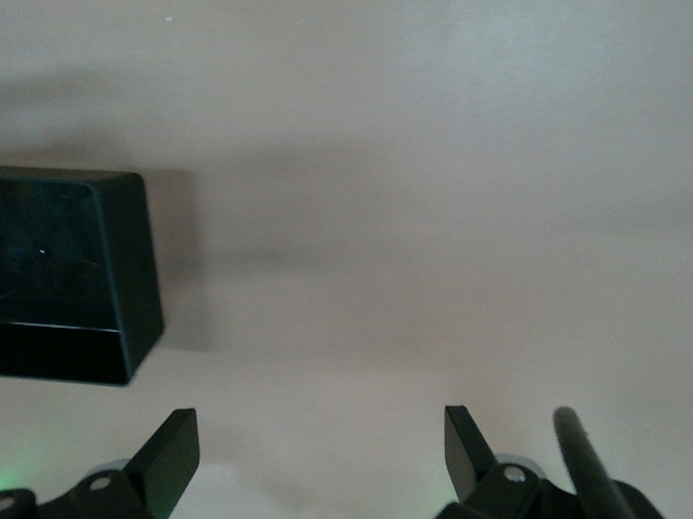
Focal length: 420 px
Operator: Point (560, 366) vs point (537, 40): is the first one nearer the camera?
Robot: No
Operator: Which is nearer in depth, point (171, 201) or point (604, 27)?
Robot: point (604, 27)
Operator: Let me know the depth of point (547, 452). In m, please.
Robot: 0.593
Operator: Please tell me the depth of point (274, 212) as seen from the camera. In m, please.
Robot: 0.497
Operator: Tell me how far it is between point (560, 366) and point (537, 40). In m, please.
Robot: 0.388
